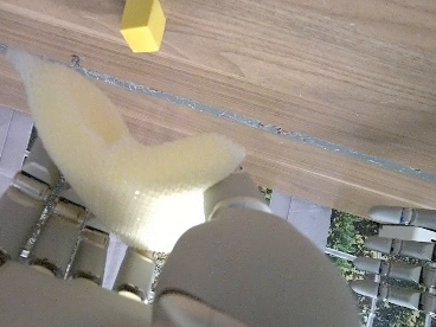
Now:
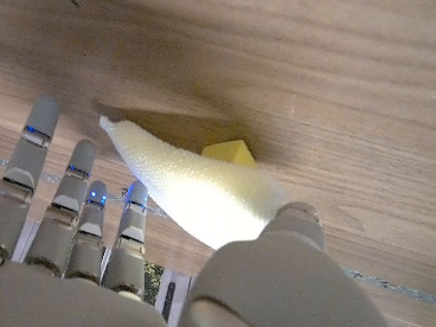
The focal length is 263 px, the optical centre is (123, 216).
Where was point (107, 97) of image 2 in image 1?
out of view
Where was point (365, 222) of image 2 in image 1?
[241, 66]
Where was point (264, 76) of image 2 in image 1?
out of view
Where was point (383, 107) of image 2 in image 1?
out of view
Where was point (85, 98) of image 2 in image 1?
out of view
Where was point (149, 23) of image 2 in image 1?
out of view
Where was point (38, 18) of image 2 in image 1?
out of view
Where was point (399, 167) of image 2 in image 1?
[236, 9]
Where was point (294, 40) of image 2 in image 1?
out of view
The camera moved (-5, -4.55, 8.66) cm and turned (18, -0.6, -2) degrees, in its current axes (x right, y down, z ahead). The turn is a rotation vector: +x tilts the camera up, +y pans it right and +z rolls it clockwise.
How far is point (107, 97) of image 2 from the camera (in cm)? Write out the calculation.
Same point in image 1: out of view, so can't triangulate
Estimated depth ≈ 15.2 cm
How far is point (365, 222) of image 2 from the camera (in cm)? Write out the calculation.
Same point in image 1: (241, 66)
Lens distortion: small, but non-square pixels can throw off triangulation
Estimated depth ≈ 17.6 cm
